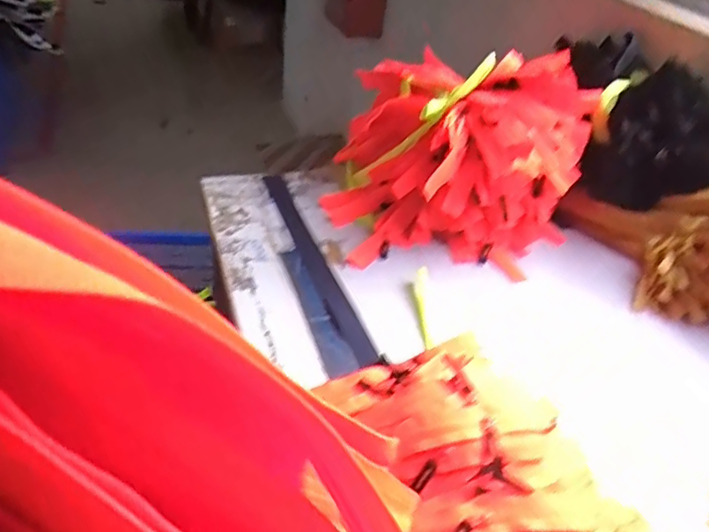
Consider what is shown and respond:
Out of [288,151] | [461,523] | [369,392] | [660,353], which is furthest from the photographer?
[288,151]

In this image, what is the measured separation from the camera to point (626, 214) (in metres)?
0.991

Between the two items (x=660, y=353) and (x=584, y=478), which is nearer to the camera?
(x=584, y=478)

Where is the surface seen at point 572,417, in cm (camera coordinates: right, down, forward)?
(26.4, 18.3, 68.5)

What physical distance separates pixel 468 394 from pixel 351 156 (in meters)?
0.597

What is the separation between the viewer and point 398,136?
1.013 metres

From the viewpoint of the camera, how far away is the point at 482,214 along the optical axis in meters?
0.927

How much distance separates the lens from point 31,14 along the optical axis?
2.198m

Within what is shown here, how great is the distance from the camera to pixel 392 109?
3.252 feet

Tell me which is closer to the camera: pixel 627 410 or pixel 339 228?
pixel 627 410

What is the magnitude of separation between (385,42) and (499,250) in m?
1.907

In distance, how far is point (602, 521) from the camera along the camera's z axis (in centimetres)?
54.9

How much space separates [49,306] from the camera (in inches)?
2.42

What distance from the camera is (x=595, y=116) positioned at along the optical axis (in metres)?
1.017

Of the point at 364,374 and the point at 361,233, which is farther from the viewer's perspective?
the point at 361,233

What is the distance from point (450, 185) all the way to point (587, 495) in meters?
0.502

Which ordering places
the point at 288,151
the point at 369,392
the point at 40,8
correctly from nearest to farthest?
the point at 369,392 → the point at 40,8 → the point at 288,151

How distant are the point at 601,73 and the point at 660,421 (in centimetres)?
75.6

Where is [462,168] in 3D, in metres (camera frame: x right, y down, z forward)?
(0.173, -0.156, 0.907)

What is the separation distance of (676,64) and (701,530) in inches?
29.96

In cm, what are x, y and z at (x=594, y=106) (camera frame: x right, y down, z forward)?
(42.7, -28.4, 100.8)

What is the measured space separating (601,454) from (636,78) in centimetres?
71.4

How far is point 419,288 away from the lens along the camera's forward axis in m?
0.862
